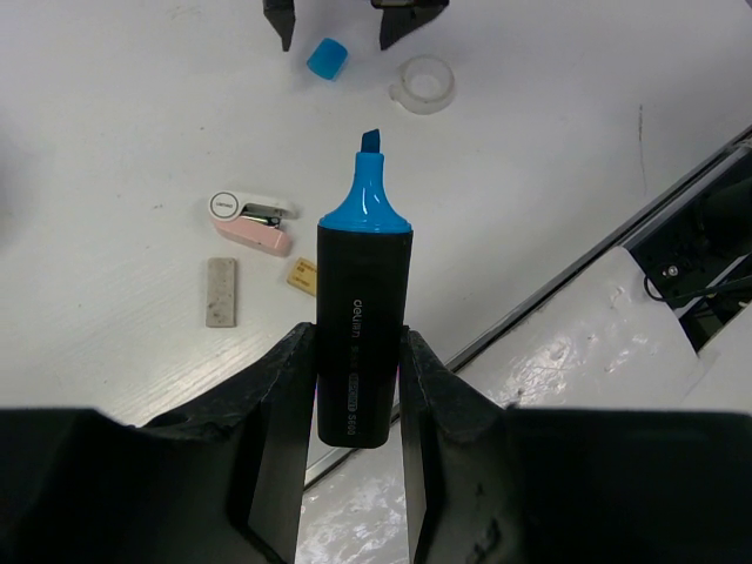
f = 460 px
(1) Is it the bright blue cap near 327,59 or the marker near 364,237 that's closer to the camera?
Options: the bright blue cap | the marker
Solution: the marker
(2) need width of the bright blue cap near 327,59
Options: 5.2 centimetres | 10.1 centimetres | 19.8 centimetres | 2.7 centimetres
Solution: 2.7 centimetres
(3) Would the marker near 364,237 go between two walls 4 centimetres apart?
Options: No | Yes
Solution: Yes
(4) How long does the marker near 364,237 measure from end to end?
Options: 9.7 centimetres | 4.6 centimetres
Solution: 9.7 centimetres
(5) Give the 3D distance separating the bright blue cap near 327,59 and the marker near 364,237.
Options: 110.8 centimetres | 19.3 centimetres | 61.8 centimetres | 34.5 centimetres
Solution: 34.5 centimetres
